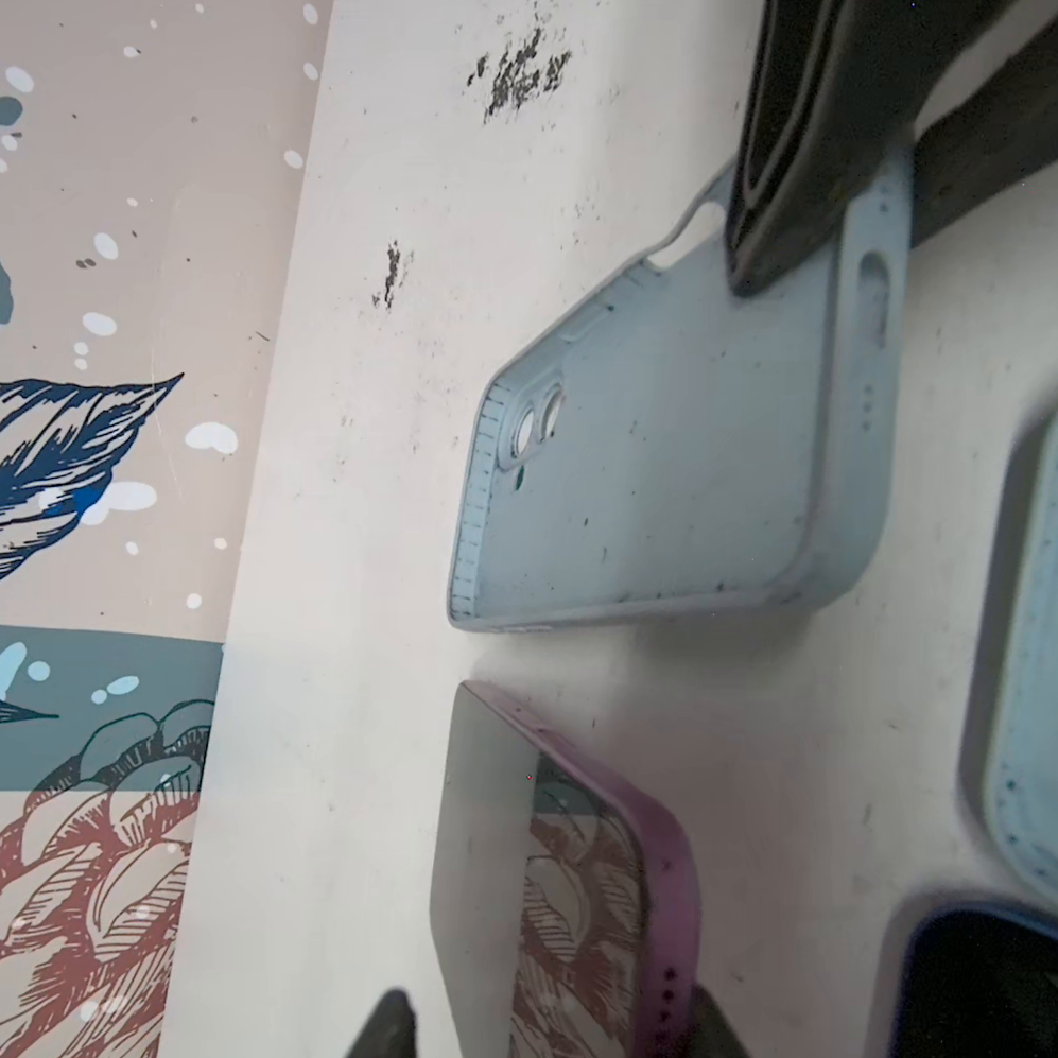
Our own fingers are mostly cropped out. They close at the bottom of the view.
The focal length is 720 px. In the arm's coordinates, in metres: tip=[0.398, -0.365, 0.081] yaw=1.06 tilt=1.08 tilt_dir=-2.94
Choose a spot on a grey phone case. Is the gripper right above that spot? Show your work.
Grey phone case: pixel (686, 431)
Where the gripper would land: (807, 953)
Error right in the picture ≈ 0.007 m (measured in the arm's xy plane; from this camera angle, the point appears left of the landing spot)
Error up in the picture ≈ 0.088 m
Picture right, in the arm's axes = (cos(yaw), sin(yaw)) = (cos(1.06), sin(1.06)) = (0.489, 0.872)
Picture up, in the arm's axes = (-sin(yaw), cos(yaw)) = (-0.872, 0.489)
Move = error right × picture right + error up × picture up = 0.007 × (0.489, 0.872) + 0.088 × (-0.872, 0.489) = (-0.073, 0.049) m
Goal = tip + move = (0.398, -0.365) + (-0.073, 0.049) = (0.325, -0.316) m
Distance to move = √((-0.073)² + 0.049²) = 0.088 m
Lined up (within 0.02 m)? 0.088 ≥ 0.02, so no
